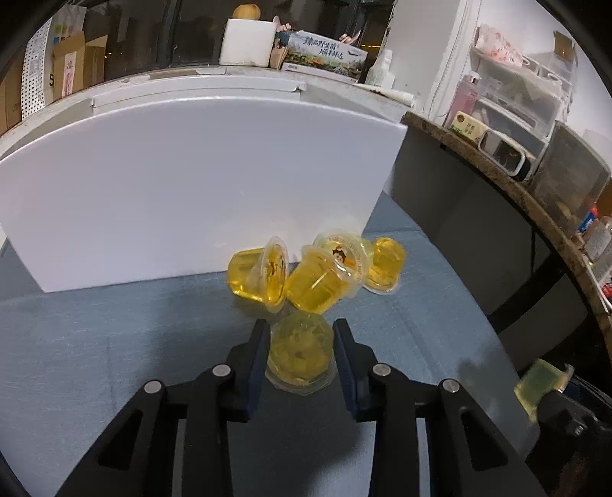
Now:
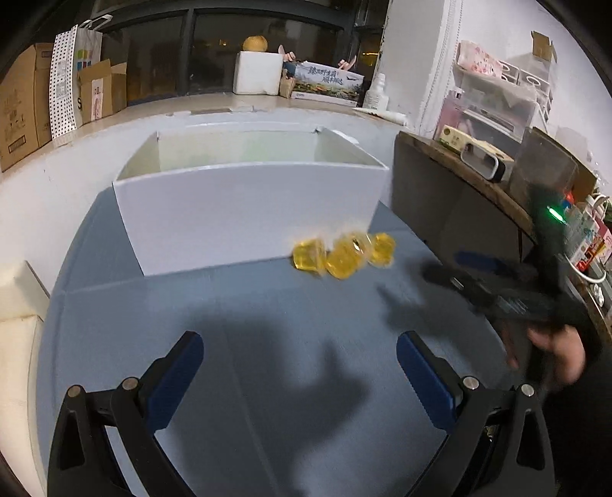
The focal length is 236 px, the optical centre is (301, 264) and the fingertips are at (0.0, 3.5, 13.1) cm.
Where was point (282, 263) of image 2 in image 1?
[219, 284]
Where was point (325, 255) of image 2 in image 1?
[286, 272]
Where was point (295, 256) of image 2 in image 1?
[230, 274]
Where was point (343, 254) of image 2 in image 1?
[316, 271]
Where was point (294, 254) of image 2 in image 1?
[230, 271]
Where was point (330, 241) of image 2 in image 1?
[298, 249]
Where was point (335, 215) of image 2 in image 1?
[317, 206]
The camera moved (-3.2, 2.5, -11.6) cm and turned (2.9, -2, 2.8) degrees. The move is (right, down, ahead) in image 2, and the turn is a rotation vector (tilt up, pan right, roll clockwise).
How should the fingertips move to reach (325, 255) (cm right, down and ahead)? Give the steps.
Match in image 1: (286, 272)
Lens distortion: small
Without the rotation = (286, 272) rotated by (-2.9, 2, -2.8) degrees = (295, 284)
Shift in x = 295 - 325 = -30 px
Pixels from centre = 295 - 301 = -6 px
Depth = (focal length * move right - pixels from centre * move ahead) / shift = (236 * (-3.2) - (-6) * (-11.6)) / (-30) = (-755.2 - 69.6) / (-30) = -824.8 / (-30) = 27.5 cm
Right of the camera = (x - centre x) * depth / focal length = (325 - 301) * 27.5 / 236 = 2.8 cm
Down from the camera = (y - centre y) * depth / focal length = (255 - 264) * 27.5 / 236 = -1.0 cm
From the fingertips = (right, down, depth) - fingertips = (2.8, -1.0, 27.5) - (0.0, 3.5, 13.1) = (2.8, -4.5, 14.4) cm
Would closing now pinch that exact spot? no
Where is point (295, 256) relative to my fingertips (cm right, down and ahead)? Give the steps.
Match in image 1: (230, 274)
Lens distortion: small
Without the rotation = (230, 274) rotated by (-2.9, 2, -2.8) degrees = (240, 289)
Shift in x = 240 - 295 = -55 px
Pixels from centre = 240 - 301 = -61 px
Depth = (focal length * move right - pixels from centre * move ahead) / shift = (236 * (-3.2) - (-61) * (-11.6)) / (-55) = (-755.2 - 707.6) / (-55) = -1462.8 / (-55) = 26.6 cm
Right of the camera = (x - centre x) * depth / focal length = (295 - 301) * 26.6 / 236 = -0.7 cm
Down from the camera = (y - centre y) * depth / focal length = (256 - 264) * 26.6 / 236 = -0.9 cm
From the fingertips = (right, down, depth) - fingertips = (-0.7, -0.9, 26.6) - (0.0, 3.5, 13.1) = (-0.7, -4.4, 13.5) cm
Would closing now pinch that exact spot? no
